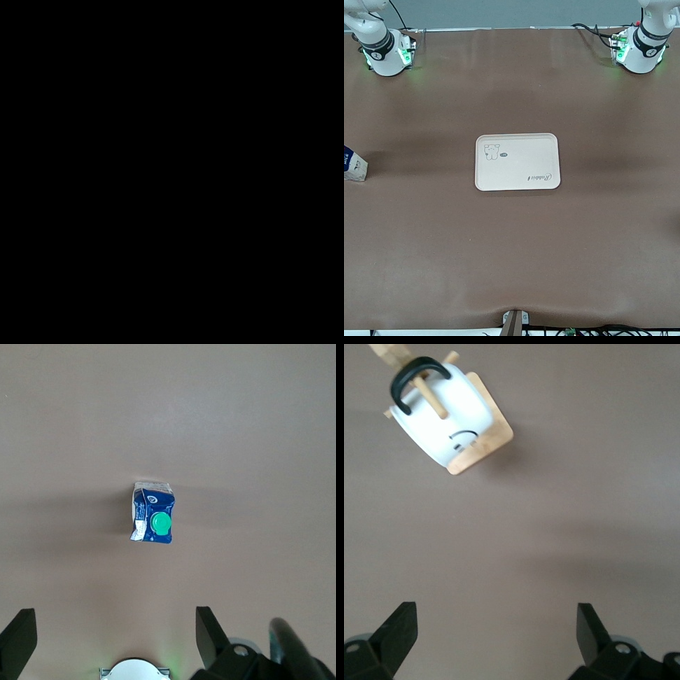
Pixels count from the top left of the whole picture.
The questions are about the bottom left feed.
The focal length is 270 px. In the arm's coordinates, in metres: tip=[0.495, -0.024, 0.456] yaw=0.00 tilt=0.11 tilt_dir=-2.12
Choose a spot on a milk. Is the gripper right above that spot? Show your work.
Milk: pixel (152, 522)
Going straight down, the gripper lands at: (135, 516)
Gap right in the picture ≈ 0.027 m
Gap up in the picture ≈ -0.009 m
Picture right, in the arm's axes = (cos(yaw), sin(yaw)) = (cos(0.00), sin(0.00)) = (1.000, 0.000)
Picture up, in the arm's axes = (-sin(yaw), cos(yaw)) = (0.000, 1.000)
Move = gap right · picture right + gap up · picture up = 0.027 · (1.000, 0.000) + (-0.009) · (0.000, 1.000) = (0.027, -0.009) m
Target = tip + move = (0.495, -0.024) + (0.027, -0.009) = (0.522, -0.033) m
Distance to move = √(0.027² + (-0.009)²) = 0.028 m
Lined up (within 0.02 m)? 0.028 ≥ 0.02, so no
